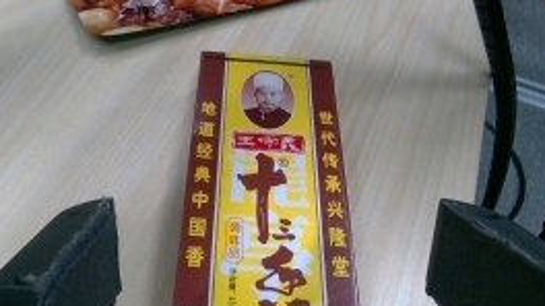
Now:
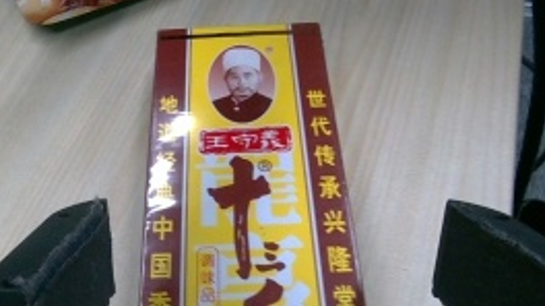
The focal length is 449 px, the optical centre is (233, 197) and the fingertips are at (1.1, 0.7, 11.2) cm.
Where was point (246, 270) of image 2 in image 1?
[265, 237]
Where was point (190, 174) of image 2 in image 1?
[224, 162]
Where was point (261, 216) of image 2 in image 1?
[278, 199]
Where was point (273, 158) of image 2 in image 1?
[290, 157]
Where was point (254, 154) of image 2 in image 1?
[275, 153]
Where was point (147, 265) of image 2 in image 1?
[186, 225]
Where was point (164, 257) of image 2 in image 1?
[200, 221]
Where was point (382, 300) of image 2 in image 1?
[367, 280]
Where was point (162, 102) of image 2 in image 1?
[203, 105]
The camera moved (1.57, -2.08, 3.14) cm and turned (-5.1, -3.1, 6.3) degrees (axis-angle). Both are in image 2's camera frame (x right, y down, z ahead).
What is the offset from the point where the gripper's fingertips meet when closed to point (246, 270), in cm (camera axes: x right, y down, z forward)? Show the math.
In image 1: (265, 237)
Lens distortion: small
Corrected for the turn = (265, 237) rotated by (5.1, 3.1, -6.3) degrees = (291, 192)
Parallax in y = 192 - 270 = -78 px
Pixels from centre = 192 - 197 = -5 px
Depth = (focal length * move down - pixels from centre * move ahead) / parallax = (449 * (-2.08) - (-5) * 3.14) / (-78) = (-933.92 - (-15.7)) / (-78) = -918.22 / (-78) = 11.8 cm
Right of the camera = (x - centre x) * depth / focal length = (246 - 233) * 11.8 / 449 = 0.3 cm
Down from the camera = (y - centre y) * depth / focal length = (270 - 197) * 11.8 / 449 = 1.9 cm
Offset = (right, down, depth) - fingertips = (0.3, 1.9, 11.8) - (1.1, 0.7, 11.2) = (-0.8, 1.2, 0.6) cm
Between the fingers? maybe
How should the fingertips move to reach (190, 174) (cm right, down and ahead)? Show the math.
In image 1: (224, 162)
Lens distortion: small
Corrected for the turn = (224, 162) rotated by (5.1, 3.1, -6.3) degrees = (242, 121)
Parallax in y = 121 - 174 = -53 px
Pixels from centre = 121 - 197 = -76 px
Depth = (focal length * move down - pixels from centre * move ahead) / parallax = (449 * (-2.08) - (-76) * 3.14) / (-53) = (-933.92 - (-238.64)) / (-53) = -695.28 / (-53) = 13.1 cm
Right of the camera = (x - centre x) * depth / focal length = (190 - 233) * 13.1 / 449 = -1.3 cm
Down from the camera = (y - centre y) * depth / focal length = (174 - 197) * 13.1 / 449 = -0.7 cm
Offset = (right, down, depth) - fingertips = (-1.3, -0.7, 13.1) - (1.1, 0.7, 11.2) = (-2.4, -1.4, 1.9) cm
Between the fingers? no
